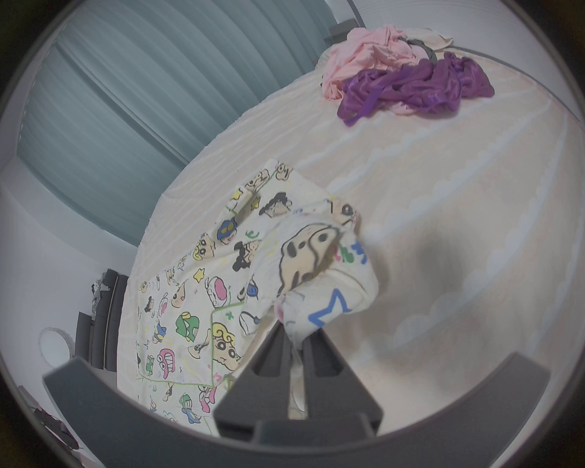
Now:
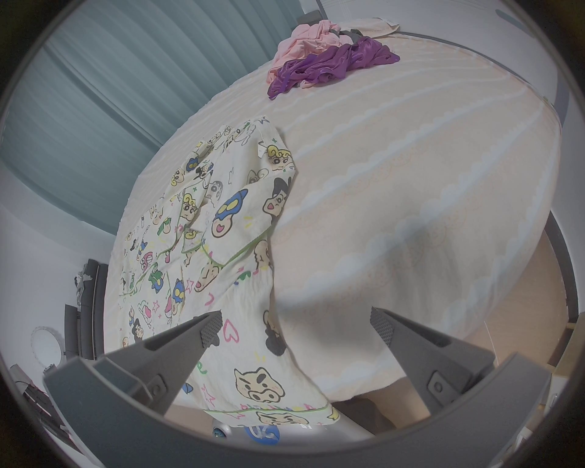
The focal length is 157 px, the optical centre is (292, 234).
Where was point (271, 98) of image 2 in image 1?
[348, 123]
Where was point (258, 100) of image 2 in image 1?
[322, 122]
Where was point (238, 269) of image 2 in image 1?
out of view
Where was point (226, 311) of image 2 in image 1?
out of view
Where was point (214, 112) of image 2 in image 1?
[249, 133]
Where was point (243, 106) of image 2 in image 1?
[297, 130]
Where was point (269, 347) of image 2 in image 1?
out of view
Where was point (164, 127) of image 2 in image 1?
[190, 143]
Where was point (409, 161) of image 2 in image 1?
out of view
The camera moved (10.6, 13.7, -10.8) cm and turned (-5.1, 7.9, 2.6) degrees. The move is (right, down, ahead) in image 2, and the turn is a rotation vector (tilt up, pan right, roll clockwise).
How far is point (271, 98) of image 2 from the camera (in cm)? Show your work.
Match in image 1: (348, 123)
Lens distortion: too large to triangulate
Depth by eye ≈ 31.7 cm
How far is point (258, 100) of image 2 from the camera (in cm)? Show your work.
Match in image 1: (322, 122)
Lens distortion: too large to triangulate
Depth by eye ≈ 35.7 cm
